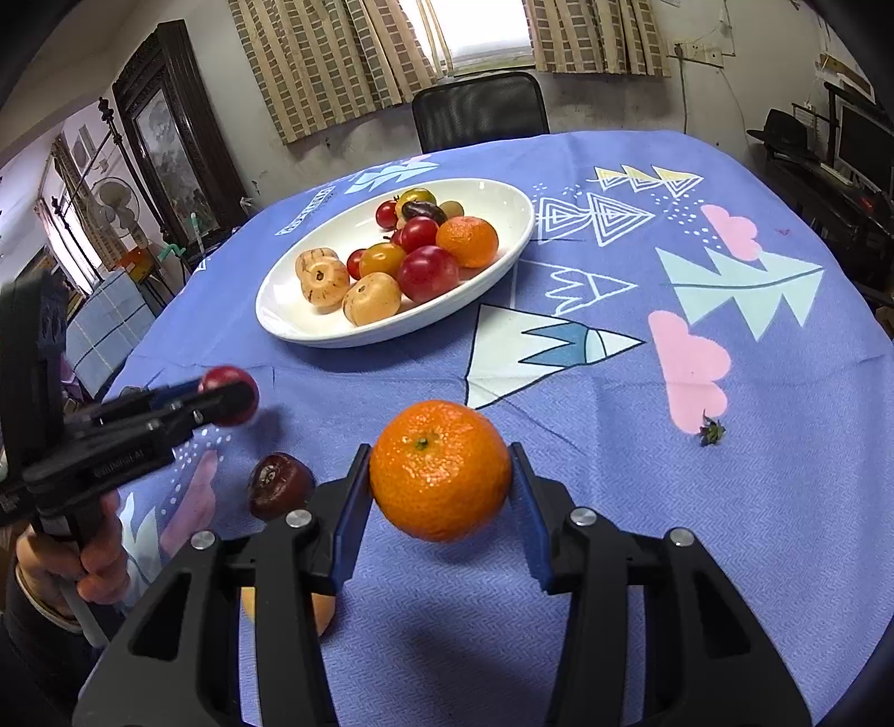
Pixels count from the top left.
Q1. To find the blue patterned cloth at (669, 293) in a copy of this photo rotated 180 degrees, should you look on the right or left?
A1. left

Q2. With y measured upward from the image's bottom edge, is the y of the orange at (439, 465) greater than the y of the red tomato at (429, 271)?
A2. no

